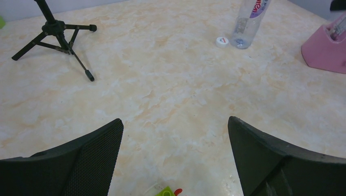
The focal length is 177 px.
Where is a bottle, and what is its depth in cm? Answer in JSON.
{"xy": [248, 19], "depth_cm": 38.8}
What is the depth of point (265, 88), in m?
0.37
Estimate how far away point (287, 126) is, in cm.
31.2
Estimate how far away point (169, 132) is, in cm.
29.3
